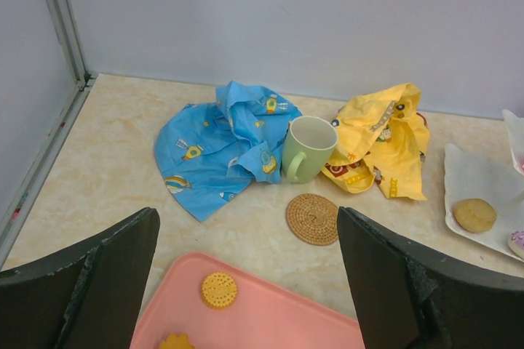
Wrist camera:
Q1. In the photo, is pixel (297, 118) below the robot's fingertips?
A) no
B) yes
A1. A)

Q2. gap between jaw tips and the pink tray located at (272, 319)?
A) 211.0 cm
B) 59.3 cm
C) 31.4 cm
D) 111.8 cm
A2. C)

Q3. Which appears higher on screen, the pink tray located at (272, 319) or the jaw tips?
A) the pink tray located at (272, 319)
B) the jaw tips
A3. B)

